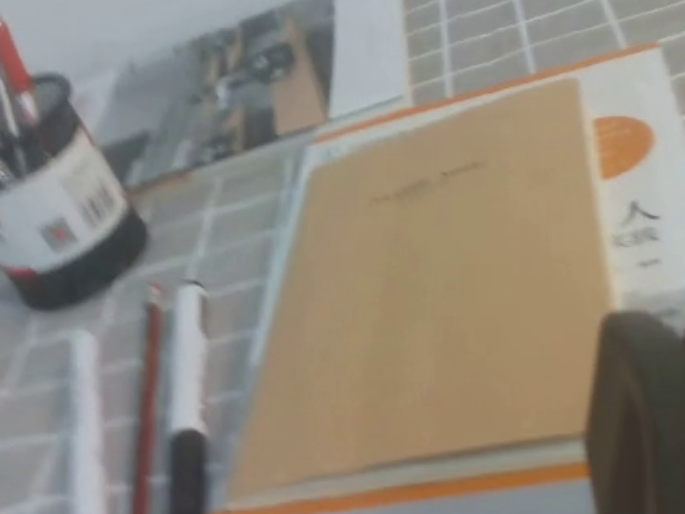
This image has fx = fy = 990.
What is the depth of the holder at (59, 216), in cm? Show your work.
True size ≈ 9.7 cm
Edge pixels: (5, 143), (98, 291)
Size in pixels = √((98 − 5)² + (291 − 143)²) = 175 px
Distance = focal length × true size ÷ size in pixels = 990 × 9.7 ÷ 175 = 54.9 cm
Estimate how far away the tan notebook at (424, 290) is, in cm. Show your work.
True size ≈ 13.7 cm
Edge pixels: (274, 312), (605, 264)
Size in pixels = √((605 − 274)² + (312 − 264)²) = 334 px
Distance = focal length × true size ÷ size in pixels = 990 × 13.7 ÷ 334 = 40.6 cm
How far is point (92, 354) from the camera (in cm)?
48.6
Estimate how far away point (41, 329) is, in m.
0.540
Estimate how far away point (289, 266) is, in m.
0.443
